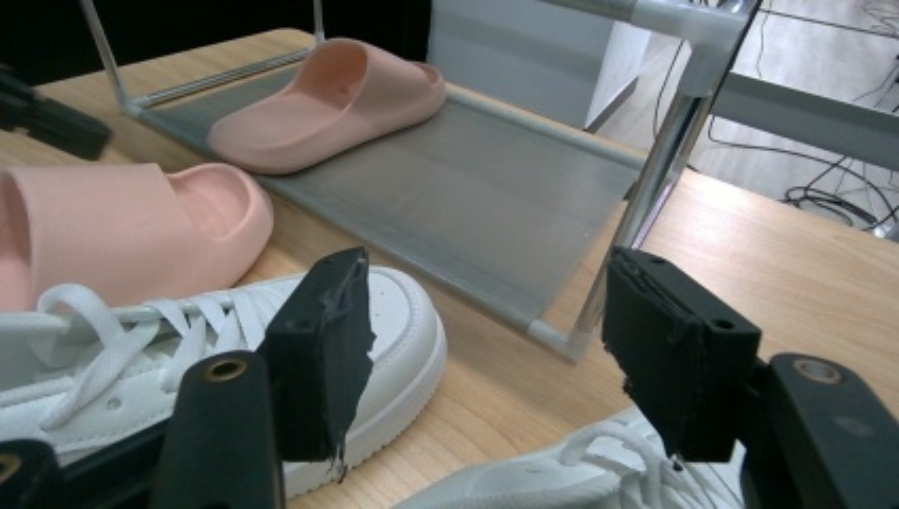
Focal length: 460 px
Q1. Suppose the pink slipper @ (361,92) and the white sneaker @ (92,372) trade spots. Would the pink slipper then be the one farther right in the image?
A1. no

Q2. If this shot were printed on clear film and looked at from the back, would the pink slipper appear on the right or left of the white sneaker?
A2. left

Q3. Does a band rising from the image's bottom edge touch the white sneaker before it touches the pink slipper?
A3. yes

